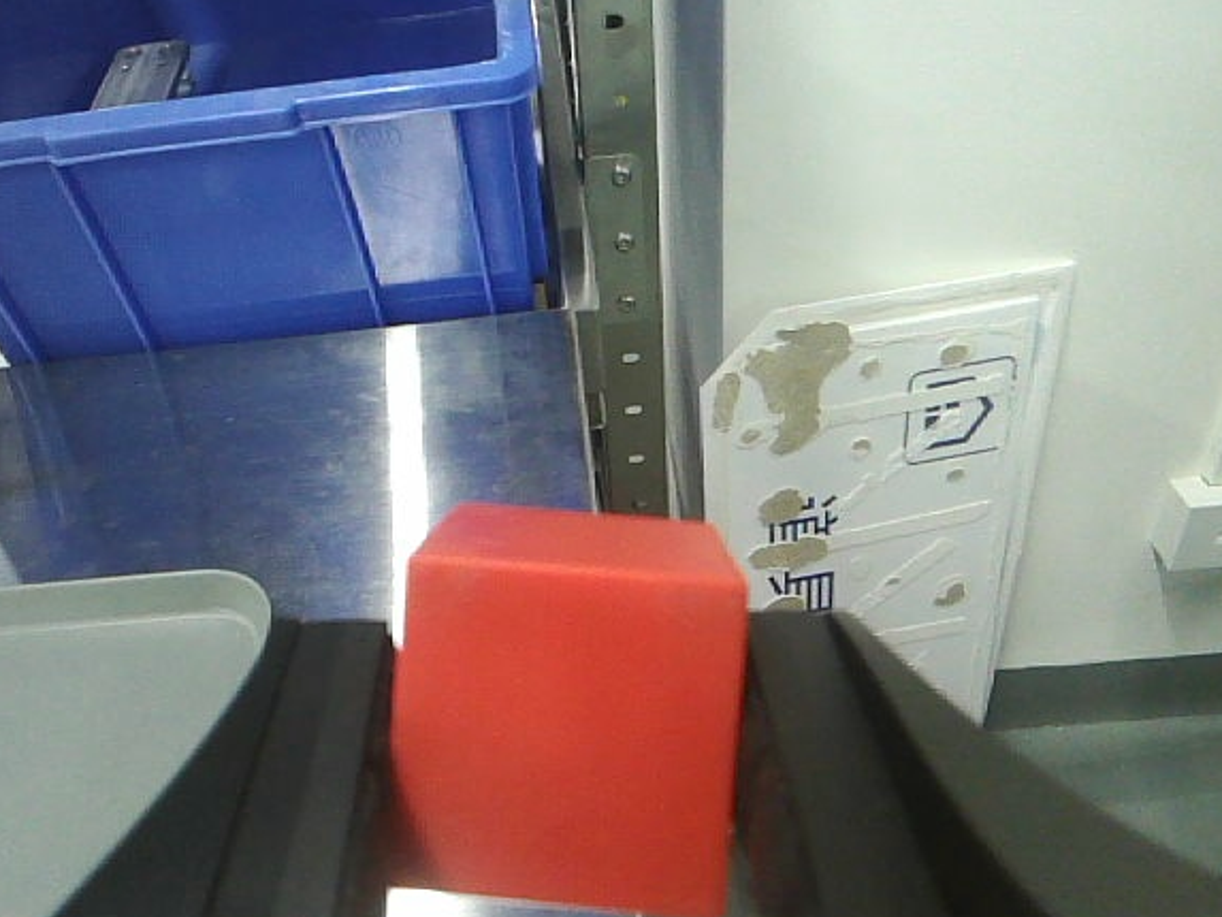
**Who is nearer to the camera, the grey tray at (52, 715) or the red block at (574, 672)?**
The red block, I think.

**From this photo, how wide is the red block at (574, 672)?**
3.2 cm, roughly.

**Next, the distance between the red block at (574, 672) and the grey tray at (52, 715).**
That's roughly 34.4 cm.

